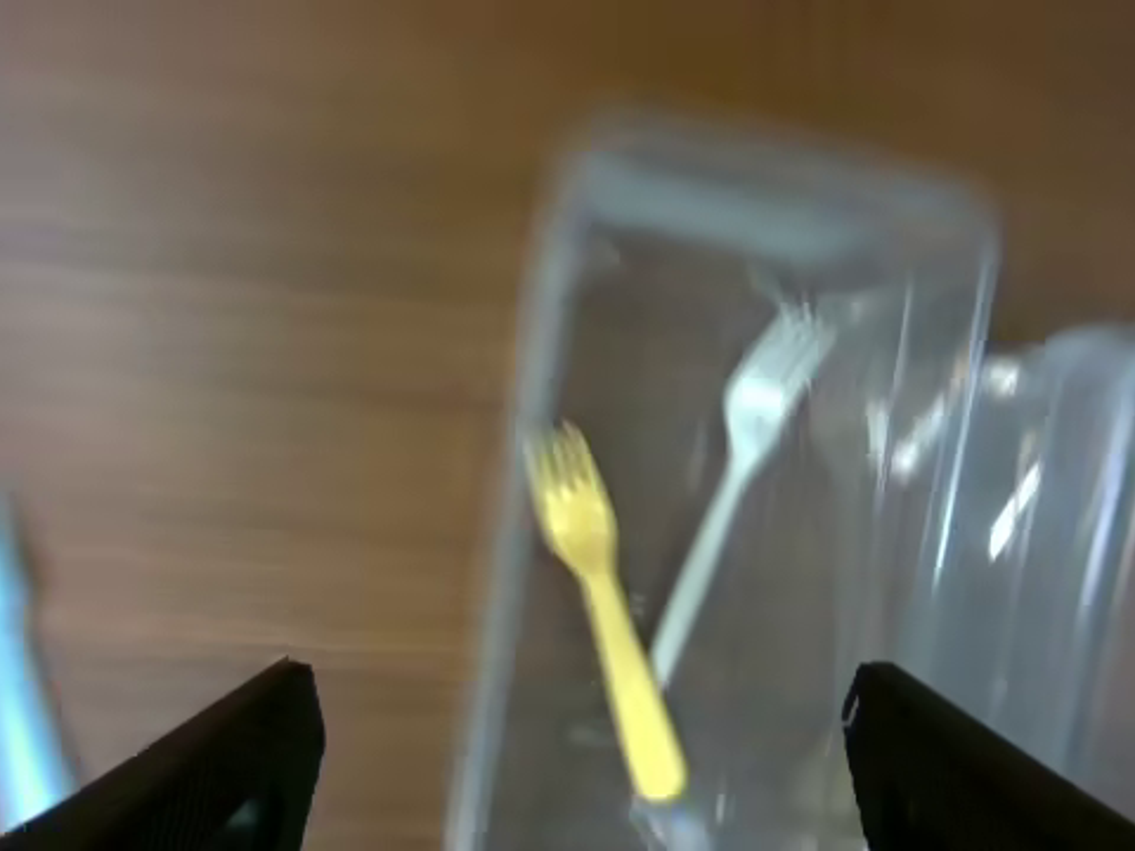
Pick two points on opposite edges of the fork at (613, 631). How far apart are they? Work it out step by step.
Physical size ≈ 15.8 cm
Opposite edges: (549, 436), (669, 797)
Size in pixels = √((669 − 549)² + (797 − 436)²) = 380 px
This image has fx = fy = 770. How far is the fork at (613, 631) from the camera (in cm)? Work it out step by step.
Distance from the camera = focal length × physical size ÷ size in pixels = 770 × 15.8 ÷ 380 = 32.0 cm
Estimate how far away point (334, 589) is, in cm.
29.6
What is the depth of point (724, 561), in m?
0.323
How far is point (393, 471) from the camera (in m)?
0.297
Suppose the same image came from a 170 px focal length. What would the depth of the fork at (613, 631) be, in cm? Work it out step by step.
Distance from the camera = focal length × physical size ÷ size in pixels = 170 × 15.8 ÷ 380 = 7.1 cm
